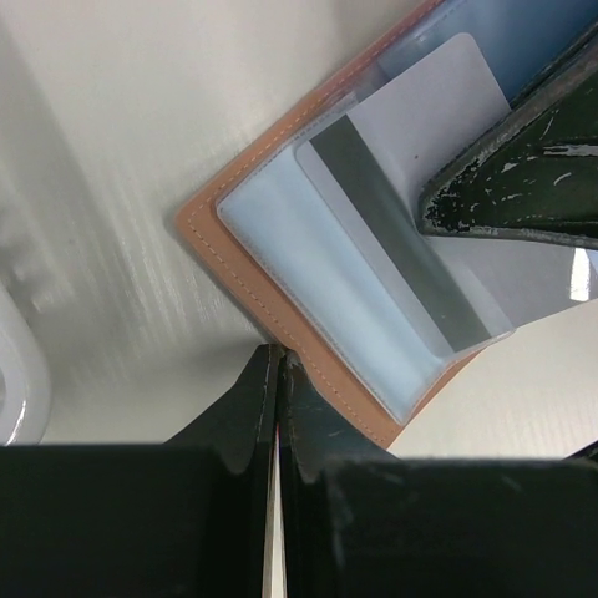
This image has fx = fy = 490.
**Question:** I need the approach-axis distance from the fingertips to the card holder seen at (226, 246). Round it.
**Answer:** 2 centimetres in the pointing direction.

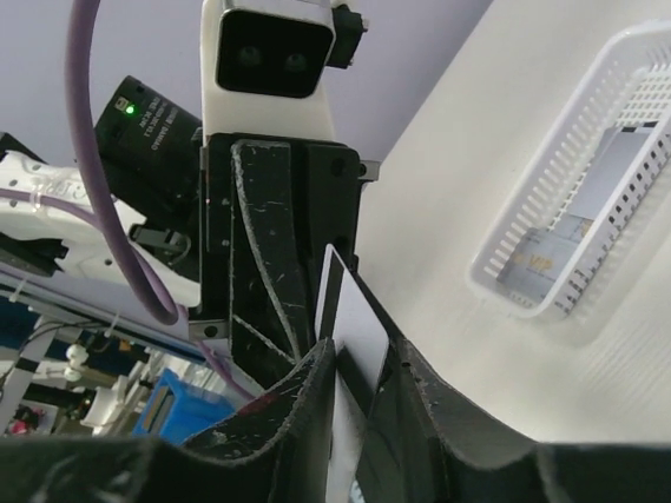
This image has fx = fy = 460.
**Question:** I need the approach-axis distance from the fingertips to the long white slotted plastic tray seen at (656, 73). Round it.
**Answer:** 33 centimetres in the pointing direction.

